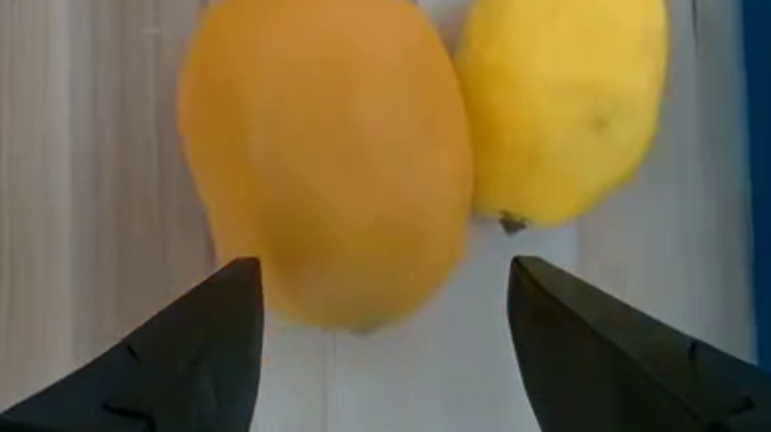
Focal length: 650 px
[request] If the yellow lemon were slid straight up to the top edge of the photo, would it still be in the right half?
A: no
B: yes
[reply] B
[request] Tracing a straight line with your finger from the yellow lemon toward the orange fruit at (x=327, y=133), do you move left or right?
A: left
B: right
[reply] A
